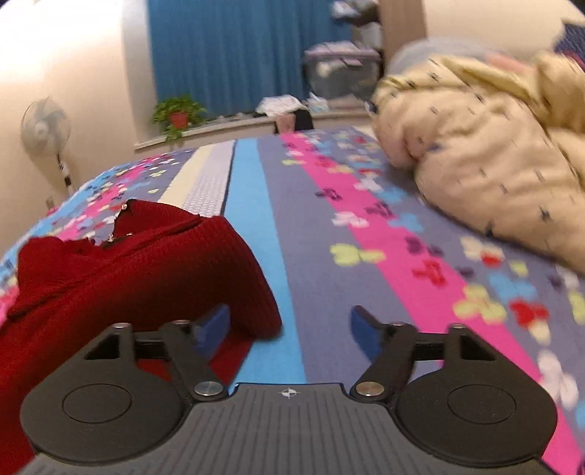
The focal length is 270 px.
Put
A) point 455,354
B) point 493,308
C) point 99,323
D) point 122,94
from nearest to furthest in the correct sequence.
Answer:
point 455,354 → point 99,323 → point 493,308 → point 122,94

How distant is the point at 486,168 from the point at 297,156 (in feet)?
2.219

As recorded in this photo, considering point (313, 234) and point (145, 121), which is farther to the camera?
point (145, 121)

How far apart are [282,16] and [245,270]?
256.5 centimetres

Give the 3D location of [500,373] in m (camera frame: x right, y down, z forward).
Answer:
(0.057, 0.035, 0.052)

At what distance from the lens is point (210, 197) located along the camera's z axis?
0.646 meters

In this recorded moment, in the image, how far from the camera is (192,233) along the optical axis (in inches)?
8.95

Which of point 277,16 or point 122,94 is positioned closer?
point 122,94

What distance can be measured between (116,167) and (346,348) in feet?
4.861

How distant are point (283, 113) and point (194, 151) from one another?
2.635 ft

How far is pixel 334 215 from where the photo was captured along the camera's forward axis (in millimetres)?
509

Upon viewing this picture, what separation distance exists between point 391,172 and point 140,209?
0.629 m

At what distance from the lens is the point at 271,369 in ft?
0.762

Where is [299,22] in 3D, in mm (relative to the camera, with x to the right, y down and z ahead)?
(91, -1999, 1862)

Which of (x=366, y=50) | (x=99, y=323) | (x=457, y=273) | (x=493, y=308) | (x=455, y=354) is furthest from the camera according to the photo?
(x=366, y=50)

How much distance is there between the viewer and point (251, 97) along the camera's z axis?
216.9cm

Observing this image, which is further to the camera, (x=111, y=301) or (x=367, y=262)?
(x=367, y=262)

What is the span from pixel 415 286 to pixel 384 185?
384 mm

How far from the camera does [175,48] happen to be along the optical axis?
183.2 cm

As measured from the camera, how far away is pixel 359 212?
1.692 feet

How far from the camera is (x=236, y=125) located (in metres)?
1.757

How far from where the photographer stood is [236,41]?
188.3 centimetres

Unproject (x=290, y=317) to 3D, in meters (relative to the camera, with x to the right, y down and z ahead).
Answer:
(0.002, 0.078, 0.290)
